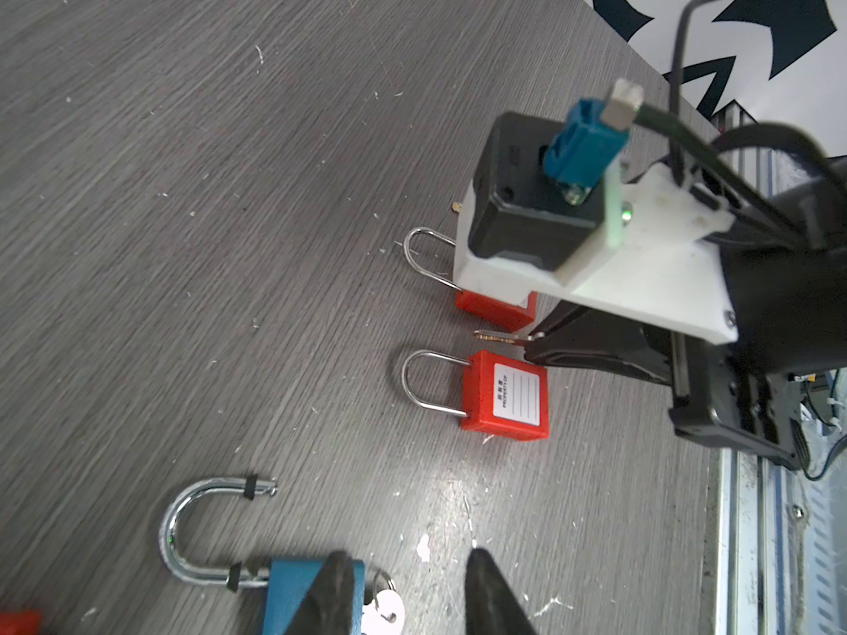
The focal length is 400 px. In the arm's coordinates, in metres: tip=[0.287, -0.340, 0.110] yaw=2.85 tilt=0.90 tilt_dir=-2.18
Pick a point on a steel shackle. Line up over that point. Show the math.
Steel shackle: pixel (236, 578)
Going straight down, the gripper lands at: (321, 547)
Offset right in the picture ≈ -0.034 m
Offset up in the picture ≈ -0.008 m
Picture right, in the arm's axes = (cos(yaw), sin(yaw)) = (cos(2.85), sin(2.85)) = (-0.958, 0.287)
Picture up, in the arm's axes = (-sin(yaw), cos(yaw)) = (-0.287, -0.958)
Move = offset right * picture right + offset up * picture up = -0.034 * (-0.958, 0.287) + (-0.008) * (-0.287, -0.958) = (0.035, -0.002) m
New position = tip + move = (0.287, -0.340) + (0.035, -0.002) = (0.322, -0.342) m
Length of the move = sqrt(0.035^2 + (-0.002)^2) = 0.035 m
Lined up to begin with (within 0.02 m)? 0.035 >= 0.02, so no
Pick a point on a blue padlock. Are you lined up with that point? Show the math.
Blue padlock: pixel (288, 575)
Going straight down, the gripper lands at: (321, 547)
Offset right in the picture ≈ -0.015 m
Offset up in the picture ≈ -0.008 m
Picture right, in the arm's axes = (cos(yaw), sin(yaw)) = (cos(2.85), sin(2.85)) = (-0.958, 0.287)
Picture up, in the arm's axes = (-sin(yaw), cos(yaw)) = (-0.287, -0.958)
Move = offset right * picture right + offset up * picture up = -0.015 * (-0.958, 0.287) + (-0.008) * (-0.287, -0.958) = (0.017, 0.003) m
New position = tip + move = (0.287, -0.340) + (0.017, 0.003) = (0.304, -0.337) m
Length of the move = sqrt(0.017^2 + 0.003^2) = 0.017 m
Lined up (within 0.02 m)? 0.017 < 0.02, so yes
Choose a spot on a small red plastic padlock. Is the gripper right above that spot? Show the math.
Small red plastic padlock: pixel (505, 384)
Going straight down, the gripper lands at: (321, 547)
Offset right in the picture ≈ 0.090 m
Offset up in the picture ≈ 0.073 m
Picture right, in the arm's axes = (cos(yaw), sin(yaw)) = (cos(2.85), sin(2.85)) = (-0.958, 0.287)
Picture up, in the arm's axes = (-sin(yaw), cos(yaw)) = (-0.287, -0.958)
Move = offset right * picture right + offset up * picture up = 0.090 * (-0.958, 0.287) + 0.073 * (-0.287, -0.958) = (-0.107, -0.044) m
New position = tip + move = (0.287, -0.340) + (-0.107, -0.044) = (0.180, -0.384) m
Length of the move = sqrt((-0.107)^2 + (-0.044)^2) = 0.116 m
Lined up (within 0.02 m)? 0.116 >= 0.02, so no
